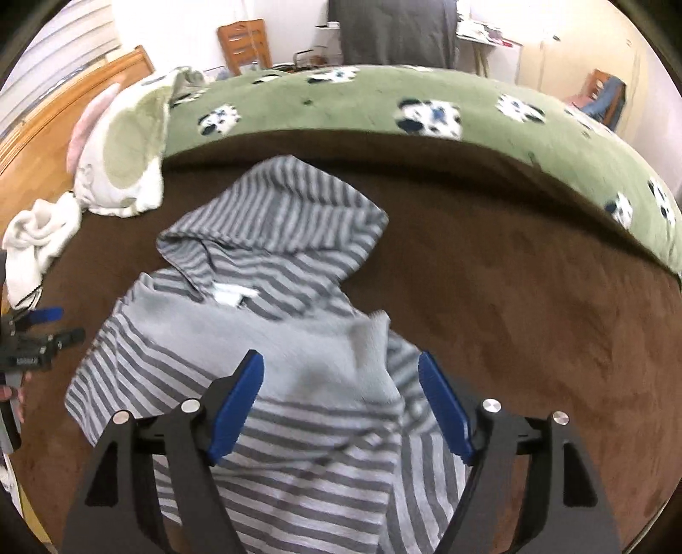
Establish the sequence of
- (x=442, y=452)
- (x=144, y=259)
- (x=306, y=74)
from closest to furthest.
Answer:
(x=442, y=452), (x=144, y=259), (x=306, y=74)

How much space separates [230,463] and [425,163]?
0.43 meters

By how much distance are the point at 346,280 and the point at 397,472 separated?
208 mm

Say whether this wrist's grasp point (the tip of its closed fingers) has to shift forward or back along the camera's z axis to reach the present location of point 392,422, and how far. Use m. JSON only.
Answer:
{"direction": "forward", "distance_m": 0.073}

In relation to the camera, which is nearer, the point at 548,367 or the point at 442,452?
the point at 442,452

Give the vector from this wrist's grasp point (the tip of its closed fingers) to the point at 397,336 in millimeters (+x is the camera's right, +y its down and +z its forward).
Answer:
(53, 14, 114)

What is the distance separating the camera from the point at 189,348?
0.25 m

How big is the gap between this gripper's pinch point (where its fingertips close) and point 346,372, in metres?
0.11

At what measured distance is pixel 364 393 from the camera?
21.7 cm

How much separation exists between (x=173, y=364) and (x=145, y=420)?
21.4 centimetres

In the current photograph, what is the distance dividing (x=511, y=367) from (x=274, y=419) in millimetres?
242

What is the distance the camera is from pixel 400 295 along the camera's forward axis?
283mm

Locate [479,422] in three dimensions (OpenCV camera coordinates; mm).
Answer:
(45, 45, 67)

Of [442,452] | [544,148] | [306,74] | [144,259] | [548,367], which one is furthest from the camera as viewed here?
[306,74]

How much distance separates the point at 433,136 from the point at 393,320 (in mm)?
250

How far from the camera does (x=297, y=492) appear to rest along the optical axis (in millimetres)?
169

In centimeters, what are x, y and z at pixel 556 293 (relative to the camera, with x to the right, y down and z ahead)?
(28.4, 1.4, 25.9)

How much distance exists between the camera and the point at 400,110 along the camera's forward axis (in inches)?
12.35

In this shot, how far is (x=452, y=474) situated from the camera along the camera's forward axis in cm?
17.0

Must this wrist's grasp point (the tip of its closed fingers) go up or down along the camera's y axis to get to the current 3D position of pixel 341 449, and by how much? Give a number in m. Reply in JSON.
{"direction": "down", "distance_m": 0.106}

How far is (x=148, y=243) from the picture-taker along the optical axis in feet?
1.24

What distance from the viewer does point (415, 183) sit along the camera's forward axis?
379mm

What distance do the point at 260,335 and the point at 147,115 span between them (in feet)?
1.84

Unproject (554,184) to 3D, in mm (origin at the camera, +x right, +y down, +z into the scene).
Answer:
(319, -147, 272)

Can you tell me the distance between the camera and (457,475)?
0.17 metres

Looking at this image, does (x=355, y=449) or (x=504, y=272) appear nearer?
(x=355, y=449)

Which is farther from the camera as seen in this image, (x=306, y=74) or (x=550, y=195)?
(x=306, y=74)
